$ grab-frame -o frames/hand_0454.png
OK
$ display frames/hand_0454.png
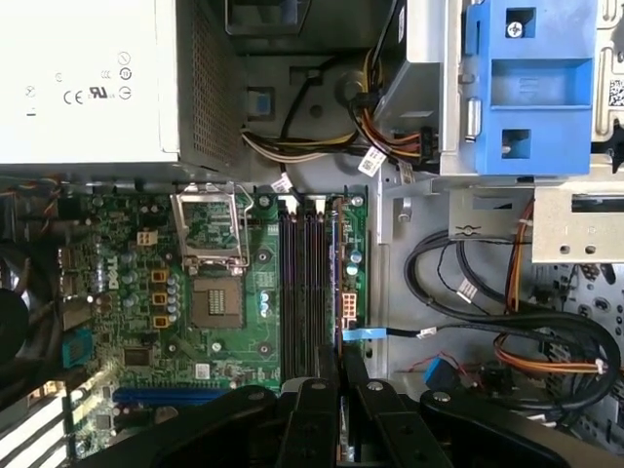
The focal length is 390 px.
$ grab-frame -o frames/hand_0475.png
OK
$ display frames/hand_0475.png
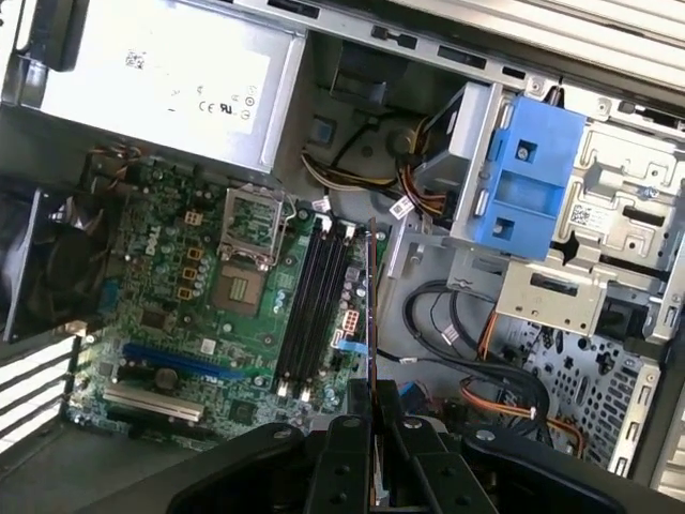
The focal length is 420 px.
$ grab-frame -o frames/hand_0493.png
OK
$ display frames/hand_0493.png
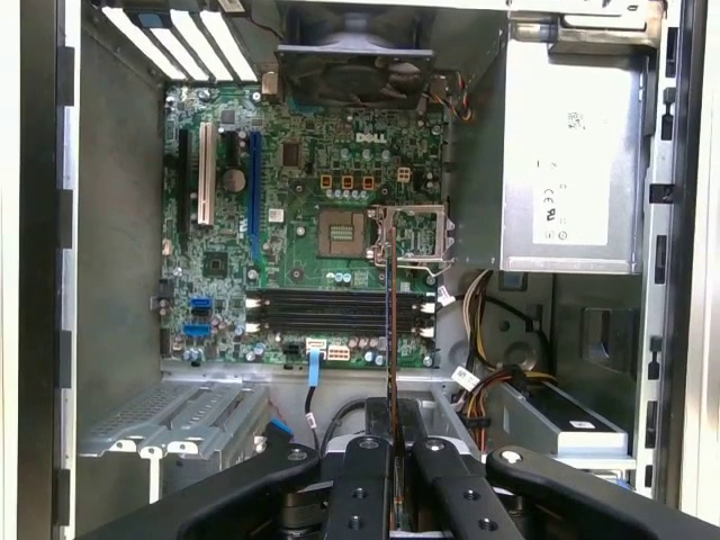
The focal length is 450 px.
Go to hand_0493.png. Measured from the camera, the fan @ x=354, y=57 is 258 millimeters away.
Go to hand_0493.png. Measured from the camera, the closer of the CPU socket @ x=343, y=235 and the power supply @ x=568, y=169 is the power supply.
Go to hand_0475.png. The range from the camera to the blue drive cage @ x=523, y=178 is 232 millimeters.
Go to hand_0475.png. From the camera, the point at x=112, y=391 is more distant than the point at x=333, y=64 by 103 millimeters.
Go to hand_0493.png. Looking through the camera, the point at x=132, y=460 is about 351 millimeters away.
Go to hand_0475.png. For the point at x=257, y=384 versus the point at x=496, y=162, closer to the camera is the point at x=496, y=162.
